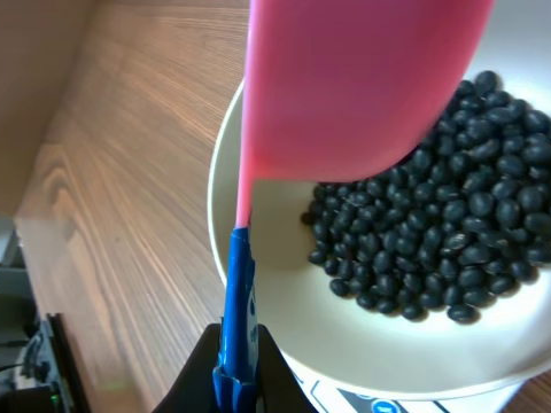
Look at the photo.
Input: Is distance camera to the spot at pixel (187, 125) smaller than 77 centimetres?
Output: yep
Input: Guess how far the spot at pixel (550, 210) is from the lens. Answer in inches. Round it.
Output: approx. 6 inches
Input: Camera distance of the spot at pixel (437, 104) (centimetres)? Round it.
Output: approx. 9 centimetres
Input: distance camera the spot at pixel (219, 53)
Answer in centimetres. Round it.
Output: approx. 39 centimetres
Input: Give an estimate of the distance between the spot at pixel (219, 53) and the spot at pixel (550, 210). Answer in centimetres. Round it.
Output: approx. 33 centimetres
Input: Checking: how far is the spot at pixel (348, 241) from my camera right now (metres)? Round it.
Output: approx. 0.20 metres
